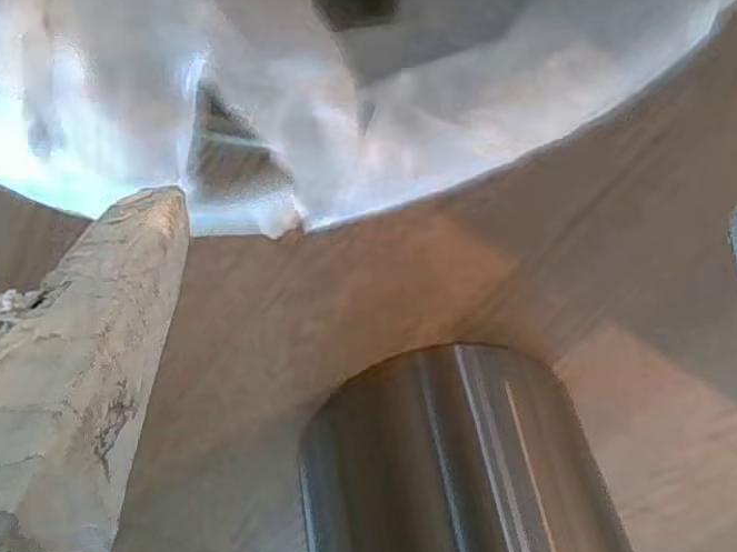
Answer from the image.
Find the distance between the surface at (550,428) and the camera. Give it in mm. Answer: 565 mm.
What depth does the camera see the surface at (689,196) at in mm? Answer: 564 mm.
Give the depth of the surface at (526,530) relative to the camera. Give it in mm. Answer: 472 mm.
